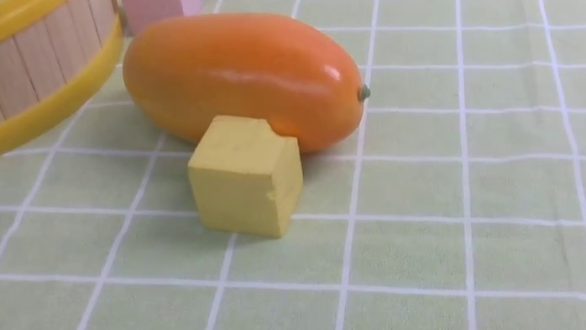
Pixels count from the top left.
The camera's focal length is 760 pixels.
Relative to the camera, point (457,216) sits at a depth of 314 millimeters.
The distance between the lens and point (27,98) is 375 millimeters.
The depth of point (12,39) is 357 millimeters.
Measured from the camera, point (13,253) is 322 millimeters away.
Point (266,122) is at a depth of 321 millimeters.
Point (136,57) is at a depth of 359 millimeters.
